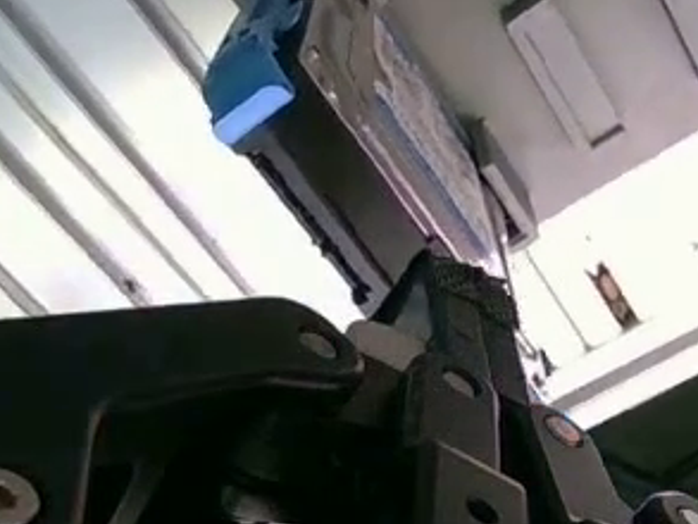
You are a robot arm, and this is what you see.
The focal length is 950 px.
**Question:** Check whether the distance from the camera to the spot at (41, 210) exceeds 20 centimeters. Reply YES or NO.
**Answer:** YES

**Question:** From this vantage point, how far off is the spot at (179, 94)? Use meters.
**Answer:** The spot at (179, 94) sits about 0.35 meters away.

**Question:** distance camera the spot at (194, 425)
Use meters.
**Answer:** 0.10 meters.

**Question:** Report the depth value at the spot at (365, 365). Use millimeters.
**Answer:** Roughly 124 millimeters.

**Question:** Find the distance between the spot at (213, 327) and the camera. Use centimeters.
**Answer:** It's 11 centimeters away.

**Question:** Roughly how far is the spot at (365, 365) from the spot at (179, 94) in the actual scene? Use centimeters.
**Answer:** I'd say 25 centimeters.

